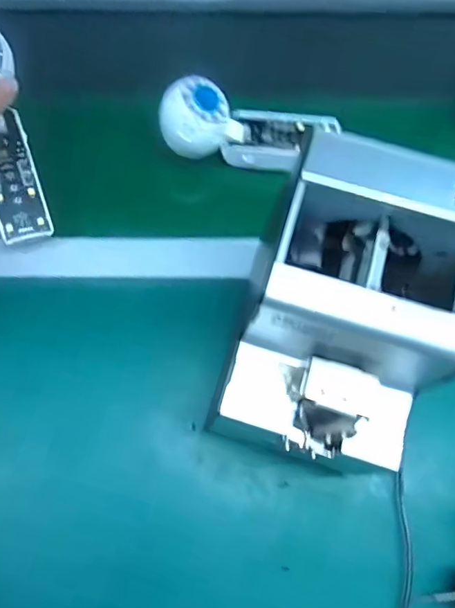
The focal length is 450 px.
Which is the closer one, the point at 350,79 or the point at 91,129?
the point at 91,129

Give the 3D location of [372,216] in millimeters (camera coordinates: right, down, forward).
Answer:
(88, -51, 317)

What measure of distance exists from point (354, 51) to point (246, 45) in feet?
0.46

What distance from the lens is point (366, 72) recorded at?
2.253 feet

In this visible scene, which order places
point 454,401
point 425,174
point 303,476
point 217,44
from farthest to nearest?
point 217,44, point 454,401, point 303,476, point 425,174

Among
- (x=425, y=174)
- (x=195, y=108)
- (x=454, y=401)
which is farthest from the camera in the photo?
(x=454, y=401)

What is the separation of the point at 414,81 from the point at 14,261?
1.829 ft

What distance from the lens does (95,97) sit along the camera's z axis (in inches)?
22.52

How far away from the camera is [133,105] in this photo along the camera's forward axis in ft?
2.00

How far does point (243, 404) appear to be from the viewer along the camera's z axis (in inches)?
11.79

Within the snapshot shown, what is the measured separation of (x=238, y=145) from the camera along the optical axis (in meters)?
0.48

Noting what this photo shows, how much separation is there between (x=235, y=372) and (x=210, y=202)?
271 millimetres

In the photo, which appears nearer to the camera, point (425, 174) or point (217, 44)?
point (425, 174)

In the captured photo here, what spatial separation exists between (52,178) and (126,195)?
0.11 metres

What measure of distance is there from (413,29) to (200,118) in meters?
0.38

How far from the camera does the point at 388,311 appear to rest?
26.7 cm

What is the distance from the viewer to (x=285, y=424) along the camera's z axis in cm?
30.0

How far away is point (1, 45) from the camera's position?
1.227 ft

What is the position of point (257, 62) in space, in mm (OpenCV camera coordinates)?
(31, -307, 670)

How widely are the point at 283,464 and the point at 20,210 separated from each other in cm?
31.1

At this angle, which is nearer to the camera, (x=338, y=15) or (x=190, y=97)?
(x=190, y=97)

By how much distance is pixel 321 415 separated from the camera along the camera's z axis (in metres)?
0.29

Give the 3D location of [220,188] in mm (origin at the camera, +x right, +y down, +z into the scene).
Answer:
(-13, -116, 509)
